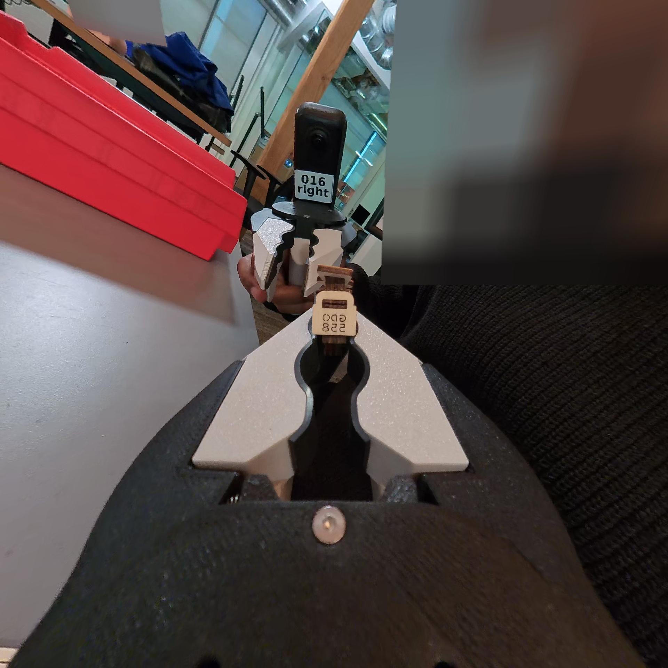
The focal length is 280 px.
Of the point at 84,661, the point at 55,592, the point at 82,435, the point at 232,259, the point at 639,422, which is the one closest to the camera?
the point at 84,661

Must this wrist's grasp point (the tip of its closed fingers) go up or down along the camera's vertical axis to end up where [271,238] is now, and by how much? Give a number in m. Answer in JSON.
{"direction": "up", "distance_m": 0.058}

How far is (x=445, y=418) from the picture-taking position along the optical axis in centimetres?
7.5

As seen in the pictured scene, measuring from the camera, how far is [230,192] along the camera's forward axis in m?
0.338

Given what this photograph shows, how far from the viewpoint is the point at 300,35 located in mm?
3926

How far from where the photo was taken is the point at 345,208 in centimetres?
426.3

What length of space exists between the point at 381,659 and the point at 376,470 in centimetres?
3.6

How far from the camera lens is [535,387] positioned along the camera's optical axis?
20.7cm

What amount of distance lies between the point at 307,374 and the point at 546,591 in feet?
0.259

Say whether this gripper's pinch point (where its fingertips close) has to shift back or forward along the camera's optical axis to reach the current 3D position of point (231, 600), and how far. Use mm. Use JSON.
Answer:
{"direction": "back", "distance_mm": 111}

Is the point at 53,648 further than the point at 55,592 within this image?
No

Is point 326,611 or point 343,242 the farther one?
point 343,242

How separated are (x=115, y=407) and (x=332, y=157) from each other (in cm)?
25.9

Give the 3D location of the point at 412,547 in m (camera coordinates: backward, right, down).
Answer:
(-0.047, 0.013, 0.036)

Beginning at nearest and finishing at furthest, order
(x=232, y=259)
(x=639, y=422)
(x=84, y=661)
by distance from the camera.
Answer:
(x=84, y=661)
(x=639, y=422)
(x=232, y=259)

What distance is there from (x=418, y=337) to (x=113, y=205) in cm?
37.2

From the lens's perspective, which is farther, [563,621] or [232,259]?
[232,259]

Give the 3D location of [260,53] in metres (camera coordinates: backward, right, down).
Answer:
(-4.920, -1.298, -4.932)

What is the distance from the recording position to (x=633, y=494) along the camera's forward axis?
0.508ft

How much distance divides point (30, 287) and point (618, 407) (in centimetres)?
39.2

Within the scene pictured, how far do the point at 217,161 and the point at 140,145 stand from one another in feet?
0.694

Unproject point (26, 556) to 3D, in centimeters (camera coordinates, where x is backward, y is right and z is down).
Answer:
(-10.2, -11.2, 8.1)

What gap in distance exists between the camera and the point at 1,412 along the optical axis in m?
0.130

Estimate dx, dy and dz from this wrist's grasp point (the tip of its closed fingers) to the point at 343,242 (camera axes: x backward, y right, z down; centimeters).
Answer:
(-8.0, 0.8, -6.1)

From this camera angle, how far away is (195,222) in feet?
1.153

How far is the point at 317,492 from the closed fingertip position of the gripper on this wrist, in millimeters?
144

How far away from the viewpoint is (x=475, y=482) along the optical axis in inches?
2.39
